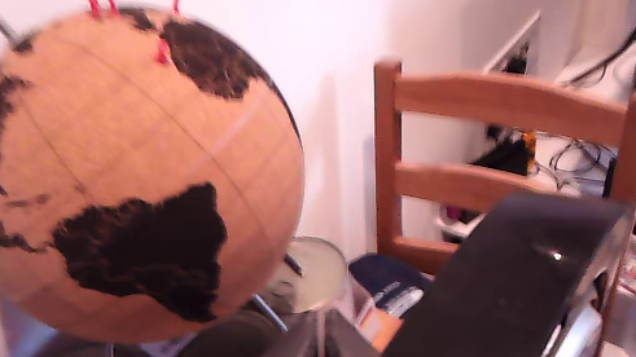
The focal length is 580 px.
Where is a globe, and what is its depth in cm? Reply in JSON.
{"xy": [130, 170], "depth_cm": 31.6}
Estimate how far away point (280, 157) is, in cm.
37.0
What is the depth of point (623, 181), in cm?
63.4
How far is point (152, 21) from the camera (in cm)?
34.9
